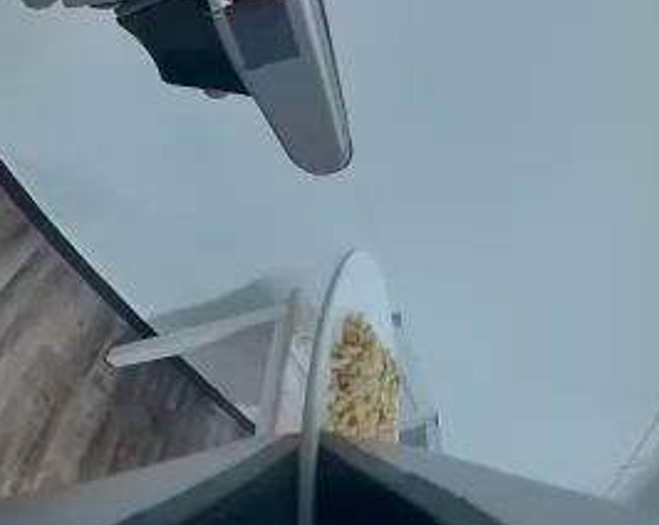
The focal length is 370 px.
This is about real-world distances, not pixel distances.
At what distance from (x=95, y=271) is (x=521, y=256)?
1.33 m

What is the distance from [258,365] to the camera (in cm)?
139.3

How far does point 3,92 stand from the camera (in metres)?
0.74

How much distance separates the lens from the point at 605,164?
821 millimetres

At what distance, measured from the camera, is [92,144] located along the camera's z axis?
2.736 feet

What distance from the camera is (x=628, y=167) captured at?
81.7cm

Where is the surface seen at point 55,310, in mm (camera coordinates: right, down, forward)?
(-834, 151, 984)

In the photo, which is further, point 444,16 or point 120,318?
point 120,318

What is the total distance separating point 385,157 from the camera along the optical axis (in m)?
0.85

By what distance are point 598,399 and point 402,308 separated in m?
1.21

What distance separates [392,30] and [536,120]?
0.39 m

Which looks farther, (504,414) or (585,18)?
(504,414)

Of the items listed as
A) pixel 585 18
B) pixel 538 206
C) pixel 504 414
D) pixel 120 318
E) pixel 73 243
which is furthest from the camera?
pixel 504 414

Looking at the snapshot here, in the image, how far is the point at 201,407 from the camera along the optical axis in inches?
58.72

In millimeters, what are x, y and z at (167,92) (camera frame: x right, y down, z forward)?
(-365, -384, 759)

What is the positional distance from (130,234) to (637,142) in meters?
1.41

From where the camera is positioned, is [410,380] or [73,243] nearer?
[410,380]

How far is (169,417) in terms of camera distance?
131.0 centimetres

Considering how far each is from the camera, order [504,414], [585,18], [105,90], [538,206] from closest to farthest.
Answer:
[585,18] → [105,90] → [538,206] → [504,414]

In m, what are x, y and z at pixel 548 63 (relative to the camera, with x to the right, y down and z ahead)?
(0.484, -0.435, 0.700)

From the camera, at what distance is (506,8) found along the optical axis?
25.33 inches

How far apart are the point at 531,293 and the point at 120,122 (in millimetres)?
1244

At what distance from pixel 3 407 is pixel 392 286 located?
113.0cm
